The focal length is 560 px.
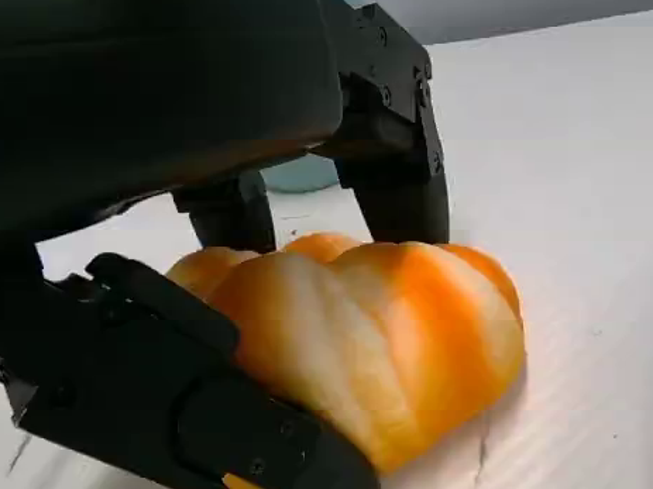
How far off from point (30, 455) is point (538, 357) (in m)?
0.157

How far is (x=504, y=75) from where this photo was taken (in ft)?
0.982

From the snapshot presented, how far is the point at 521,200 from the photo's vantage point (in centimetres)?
20.7

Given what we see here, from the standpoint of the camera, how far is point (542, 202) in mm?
203

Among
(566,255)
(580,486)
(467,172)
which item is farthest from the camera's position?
(467,172)

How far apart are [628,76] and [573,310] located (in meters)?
0.160

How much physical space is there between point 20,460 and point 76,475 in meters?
0.025

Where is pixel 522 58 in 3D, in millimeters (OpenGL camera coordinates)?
(110, 104, -311)

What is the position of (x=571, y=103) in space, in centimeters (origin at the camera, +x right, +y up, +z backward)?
(11.3, 6.5, -25.5)

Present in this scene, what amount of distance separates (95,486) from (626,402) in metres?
0.145

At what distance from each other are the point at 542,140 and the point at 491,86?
0.067m

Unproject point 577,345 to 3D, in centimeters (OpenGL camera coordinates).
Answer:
(6.9, -2.8, -14.8)

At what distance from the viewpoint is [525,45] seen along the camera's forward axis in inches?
12.79

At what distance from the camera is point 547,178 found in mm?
215

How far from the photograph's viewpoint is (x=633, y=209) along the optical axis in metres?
0.186

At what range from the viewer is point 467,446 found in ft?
0.439

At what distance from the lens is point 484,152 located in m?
0.242

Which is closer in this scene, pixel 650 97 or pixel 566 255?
pixel 566 255

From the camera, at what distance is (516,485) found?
122 millimetres

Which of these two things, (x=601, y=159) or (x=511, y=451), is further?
(x=601, y=159)

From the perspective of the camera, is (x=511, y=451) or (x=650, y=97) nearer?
(x=511, y=451)

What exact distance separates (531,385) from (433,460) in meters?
0.033

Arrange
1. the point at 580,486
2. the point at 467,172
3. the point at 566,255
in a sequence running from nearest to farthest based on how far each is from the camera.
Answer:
1. the point at 580,486
2. the point at 566,255
3. the point at 467,172
